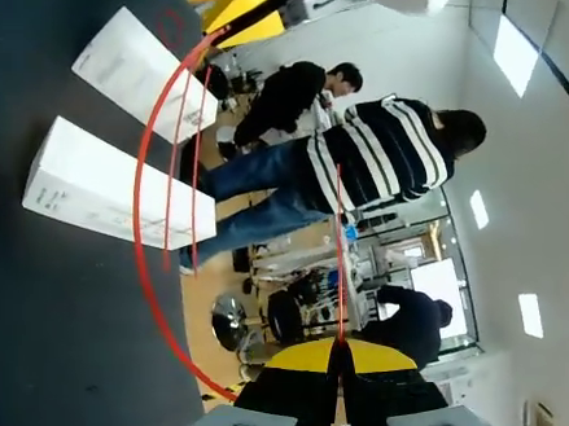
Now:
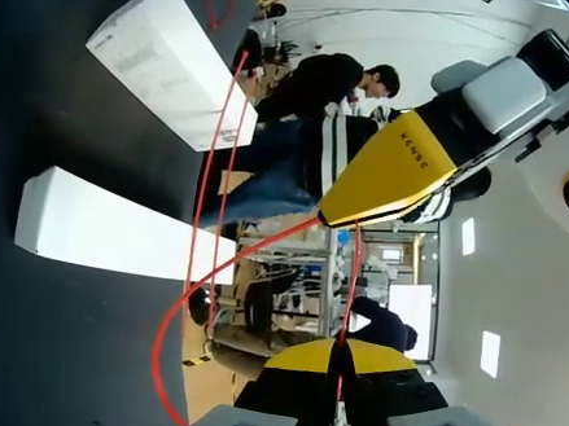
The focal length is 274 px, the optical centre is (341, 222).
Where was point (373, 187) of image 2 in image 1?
[223, 3]
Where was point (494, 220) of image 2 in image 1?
[498, 185]
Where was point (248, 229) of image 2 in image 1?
[259, 252]
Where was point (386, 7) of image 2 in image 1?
[332, 10]
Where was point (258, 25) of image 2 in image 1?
[219, 59]
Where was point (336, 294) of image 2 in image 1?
[359, 290]
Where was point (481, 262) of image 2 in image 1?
[498, 230]
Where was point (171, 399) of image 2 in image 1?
[178, 376]
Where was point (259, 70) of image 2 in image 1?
[232, 101]
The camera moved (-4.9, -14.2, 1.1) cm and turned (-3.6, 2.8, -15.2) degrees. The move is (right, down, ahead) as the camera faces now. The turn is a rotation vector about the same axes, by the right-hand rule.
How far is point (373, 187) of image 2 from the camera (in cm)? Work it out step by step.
In image 1: (223, 3)
Lens distortion: too large to triangulate
Depth: about 9.1 cm
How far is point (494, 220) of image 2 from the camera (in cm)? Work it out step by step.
In image 1: (498, 185)
Lens distortion: too large to triangulate
Depth: about 329.8 cm
